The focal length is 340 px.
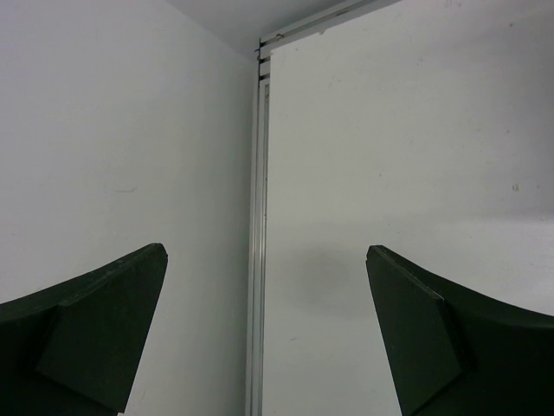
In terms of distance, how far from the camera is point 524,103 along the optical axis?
1.069 feet

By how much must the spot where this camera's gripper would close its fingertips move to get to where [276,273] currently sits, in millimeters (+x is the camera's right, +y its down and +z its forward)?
(2, 69, 326)

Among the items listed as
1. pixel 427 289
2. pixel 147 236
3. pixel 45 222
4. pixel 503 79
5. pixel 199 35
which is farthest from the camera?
pixel 199 35

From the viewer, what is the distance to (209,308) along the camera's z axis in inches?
21.92

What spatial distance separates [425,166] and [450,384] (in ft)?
1.09

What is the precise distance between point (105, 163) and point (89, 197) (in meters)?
0.05

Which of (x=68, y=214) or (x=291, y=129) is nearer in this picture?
(x=68, y=214)

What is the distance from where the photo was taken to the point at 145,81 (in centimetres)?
47.4

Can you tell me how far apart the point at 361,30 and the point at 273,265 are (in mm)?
334

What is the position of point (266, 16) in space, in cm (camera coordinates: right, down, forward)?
(-2.1, -31.0, 53.2)

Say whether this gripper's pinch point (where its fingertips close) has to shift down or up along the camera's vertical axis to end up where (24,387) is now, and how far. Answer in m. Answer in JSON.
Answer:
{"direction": "down", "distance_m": 0.020}

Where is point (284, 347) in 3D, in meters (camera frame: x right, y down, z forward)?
(0.007, 0.183, 0.456)

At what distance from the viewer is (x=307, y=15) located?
1.705 feet

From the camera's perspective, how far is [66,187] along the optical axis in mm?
388

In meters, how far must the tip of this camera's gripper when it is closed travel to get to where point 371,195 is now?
0.28

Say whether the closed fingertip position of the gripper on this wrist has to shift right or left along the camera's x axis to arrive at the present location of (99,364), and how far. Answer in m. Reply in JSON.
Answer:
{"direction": "left", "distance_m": 0.046}

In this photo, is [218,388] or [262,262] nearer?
[262,262]

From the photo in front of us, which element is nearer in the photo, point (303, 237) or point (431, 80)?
point (431, 80)

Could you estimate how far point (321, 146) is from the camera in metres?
0.45

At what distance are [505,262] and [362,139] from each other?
8.03 inches

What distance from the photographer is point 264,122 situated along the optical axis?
53.2cm

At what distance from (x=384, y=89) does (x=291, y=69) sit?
15.3 centimetres

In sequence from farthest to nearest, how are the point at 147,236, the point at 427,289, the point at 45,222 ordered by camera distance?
the point at 147,236, the point at 45,222, the point at 427,289

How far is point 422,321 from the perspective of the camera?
0.09 metres

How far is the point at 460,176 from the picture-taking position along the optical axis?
352mm

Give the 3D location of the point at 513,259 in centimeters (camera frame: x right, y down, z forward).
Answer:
(22.3, 4.5, 31.8)

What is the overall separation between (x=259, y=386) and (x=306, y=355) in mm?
101
